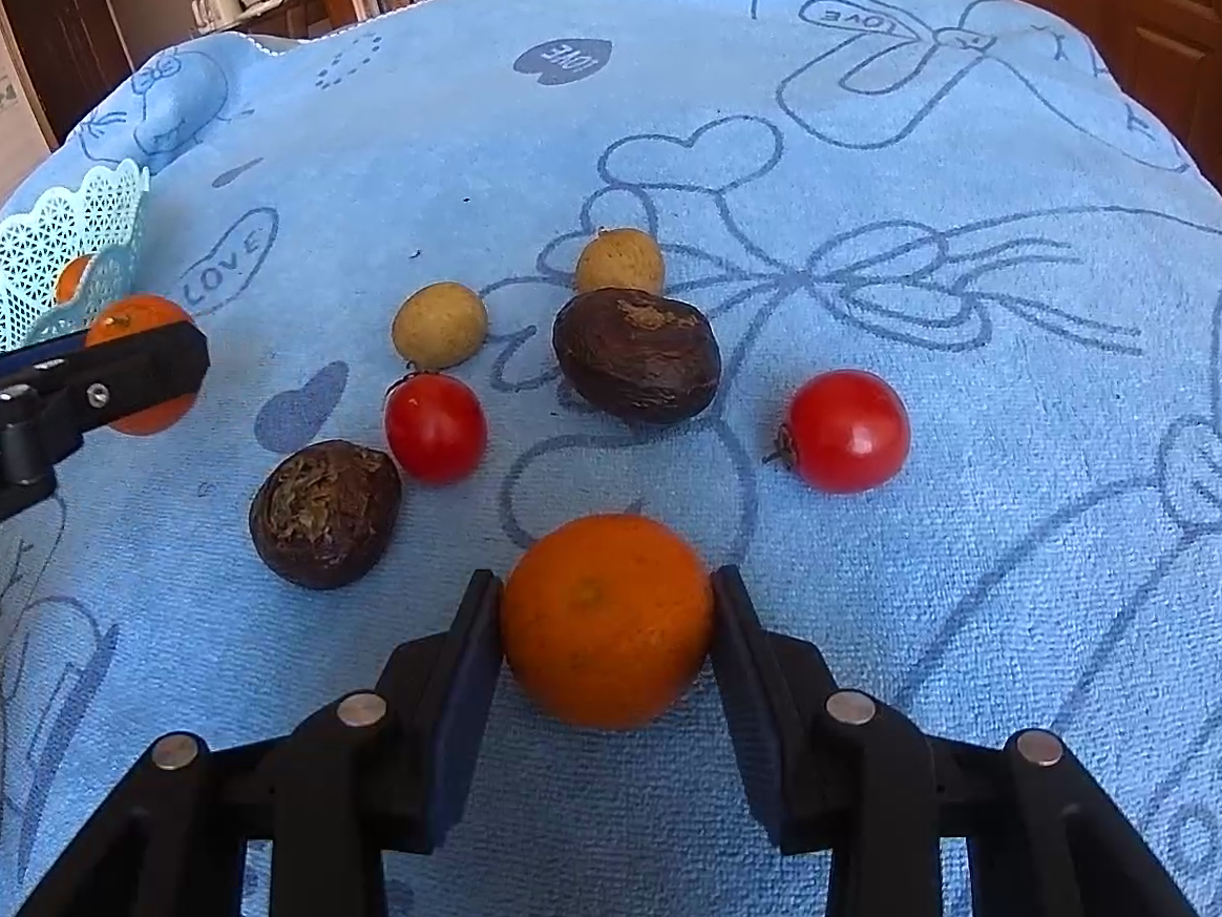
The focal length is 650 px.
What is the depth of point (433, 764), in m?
0.07
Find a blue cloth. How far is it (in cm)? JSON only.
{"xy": [1137, 536], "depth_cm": 11.5}
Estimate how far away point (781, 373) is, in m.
0.17
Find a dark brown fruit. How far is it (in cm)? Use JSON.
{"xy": [641, 356], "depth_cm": 14.8}
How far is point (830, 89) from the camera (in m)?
0.27
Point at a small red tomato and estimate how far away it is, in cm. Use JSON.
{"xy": [432, 417], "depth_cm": 14.9}
